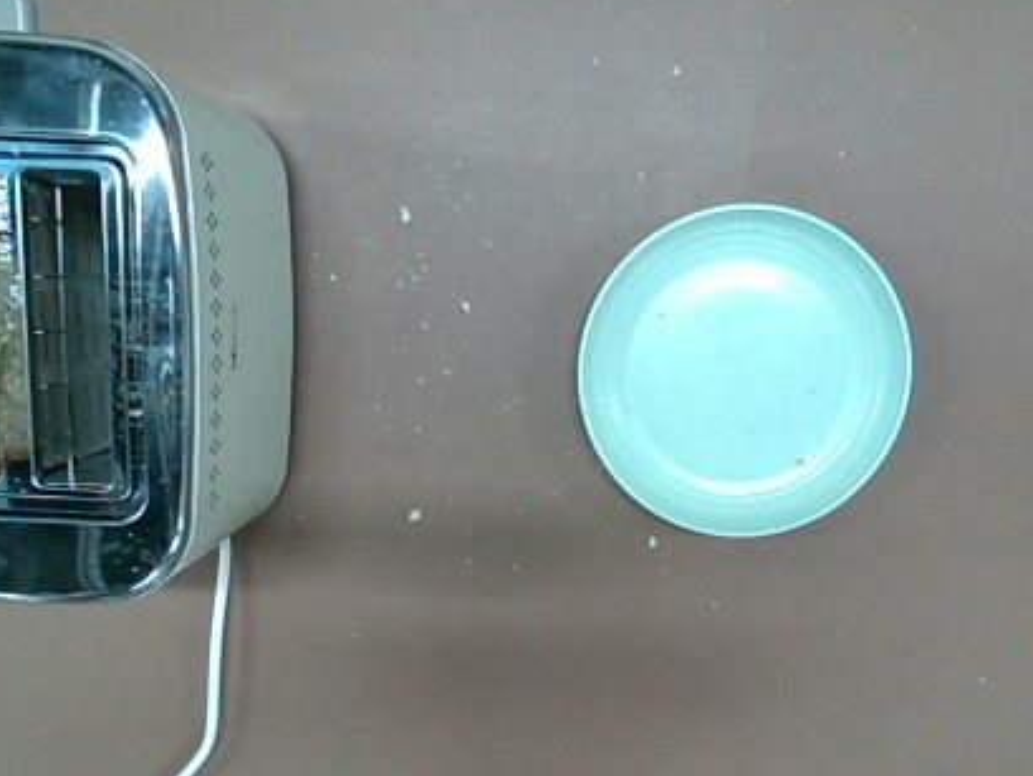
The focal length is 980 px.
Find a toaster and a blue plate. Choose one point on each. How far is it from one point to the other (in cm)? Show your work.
Toaster: at (130, 200), depth ~ 41.4 cm
Blue plate: at (746, 347), depth ~ 59.8 cm
Difference across the image ~ 29.9 cm
Depth difference = 59.8 - 41.4 = 18.4 cm
Total distance = sqrt(difference across the image**2 + depth difference**2) = sqrt(29.9**2 + 18.4**2) = 35.1 cm
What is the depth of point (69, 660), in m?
0.642
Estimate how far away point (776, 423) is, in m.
0.605
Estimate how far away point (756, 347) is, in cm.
59.7
